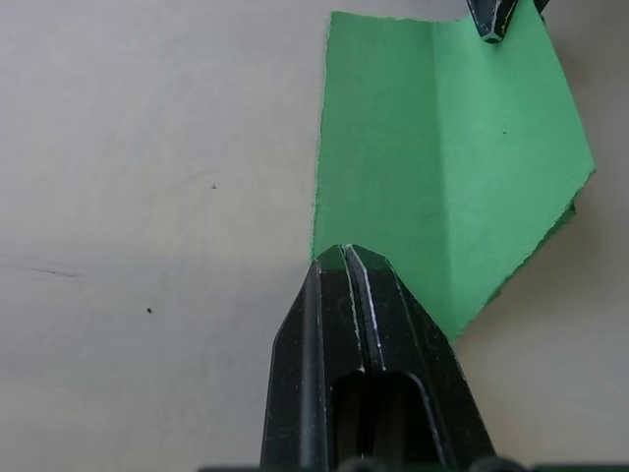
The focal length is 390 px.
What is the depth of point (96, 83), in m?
0.131
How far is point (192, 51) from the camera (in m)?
0.135
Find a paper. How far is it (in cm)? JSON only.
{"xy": [455, 157], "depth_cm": 11.2}
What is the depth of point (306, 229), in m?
0.107
